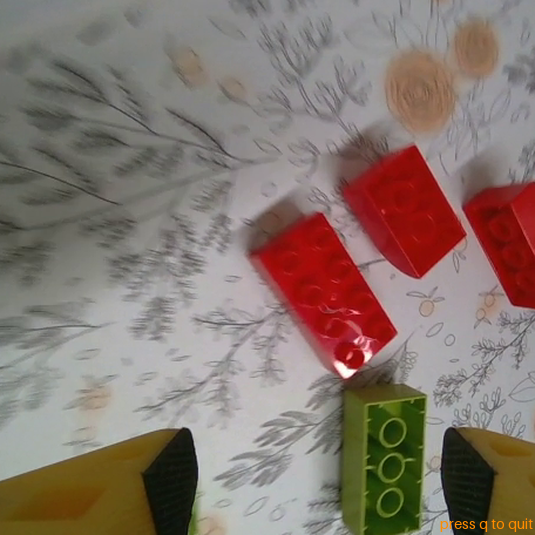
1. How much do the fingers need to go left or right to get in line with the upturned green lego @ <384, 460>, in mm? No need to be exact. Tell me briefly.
Just about 30 millimetres to the right.
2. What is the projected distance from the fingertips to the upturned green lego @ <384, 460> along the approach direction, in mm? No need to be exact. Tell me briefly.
Looks like 75 millimetres.
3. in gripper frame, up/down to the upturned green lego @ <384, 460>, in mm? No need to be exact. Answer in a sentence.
I'd say 84 millimetres down.
